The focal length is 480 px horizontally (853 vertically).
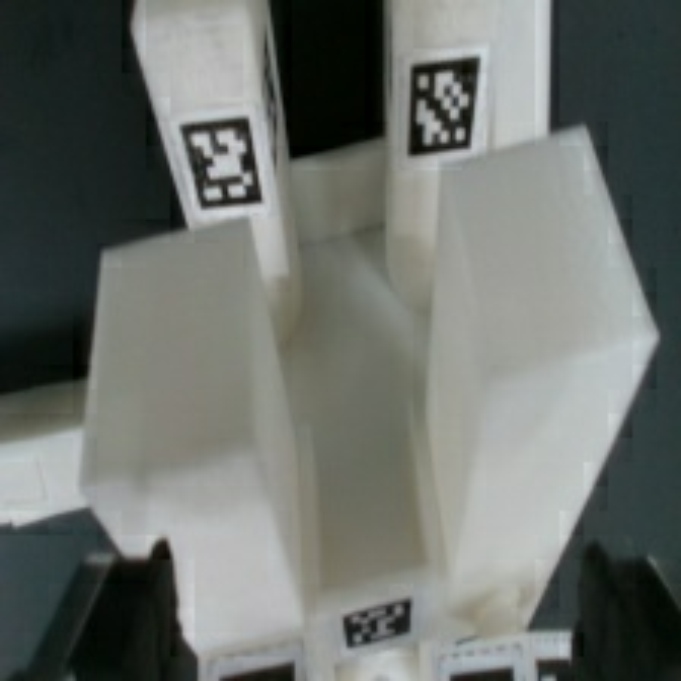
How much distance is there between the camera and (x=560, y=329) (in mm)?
81

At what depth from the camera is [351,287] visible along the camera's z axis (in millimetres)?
186

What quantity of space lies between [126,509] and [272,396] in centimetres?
3.1

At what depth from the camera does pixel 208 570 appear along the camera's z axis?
102mm

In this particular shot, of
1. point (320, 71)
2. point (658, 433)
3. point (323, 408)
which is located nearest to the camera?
point (323, 408)

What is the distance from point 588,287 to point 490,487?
3.1 centimetres

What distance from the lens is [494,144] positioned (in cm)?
17.2

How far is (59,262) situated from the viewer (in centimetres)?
20.5

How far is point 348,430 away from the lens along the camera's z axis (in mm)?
161

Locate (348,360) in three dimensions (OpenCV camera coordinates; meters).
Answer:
(0.001, 0.005, 0.173)

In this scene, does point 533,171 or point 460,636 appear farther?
point 460,636

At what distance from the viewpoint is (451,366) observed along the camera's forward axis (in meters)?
0.104

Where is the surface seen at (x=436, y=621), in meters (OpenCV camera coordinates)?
(0.027, 0.048, 0.142)

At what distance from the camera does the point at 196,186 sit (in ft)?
0.466

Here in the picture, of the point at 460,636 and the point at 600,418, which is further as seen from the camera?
the point at 460,636

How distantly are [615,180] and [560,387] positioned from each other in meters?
0.161

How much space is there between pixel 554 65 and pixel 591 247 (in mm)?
135

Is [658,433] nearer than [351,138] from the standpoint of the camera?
No

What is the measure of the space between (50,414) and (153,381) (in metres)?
0.143

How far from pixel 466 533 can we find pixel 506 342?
0.039m

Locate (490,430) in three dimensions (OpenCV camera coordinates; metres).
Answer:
(0.026, 0.010, 0.087)

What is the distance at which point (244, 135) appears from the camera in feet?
0.439

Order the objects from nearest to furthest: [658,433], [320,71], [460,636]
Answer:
1. [460,636]
2. [320,71]
3. [658,433]
